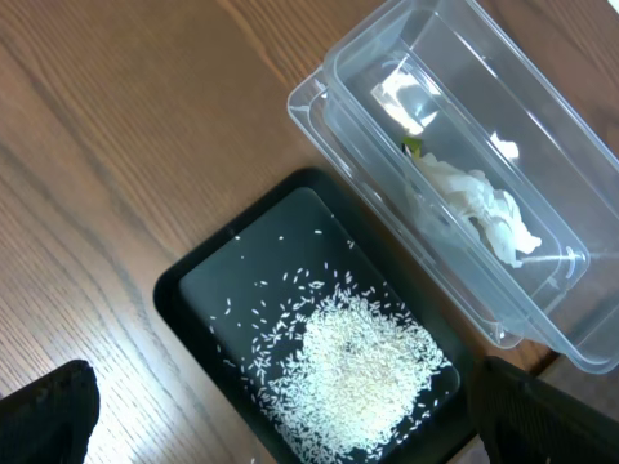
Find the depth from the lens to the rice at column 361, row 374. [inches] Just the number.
15.6
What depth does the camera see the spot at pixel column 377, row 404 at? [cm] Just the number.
39.4
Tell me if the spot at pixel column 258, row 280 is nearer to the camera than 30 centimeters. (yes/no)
No.
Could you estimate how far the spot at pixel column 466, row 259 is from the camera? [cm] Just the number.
37.2
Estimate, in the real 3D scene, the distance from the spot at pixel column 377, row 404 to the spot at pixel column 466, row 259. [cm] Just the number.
15.6
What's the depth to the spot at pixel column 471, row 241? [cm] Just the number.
32.5
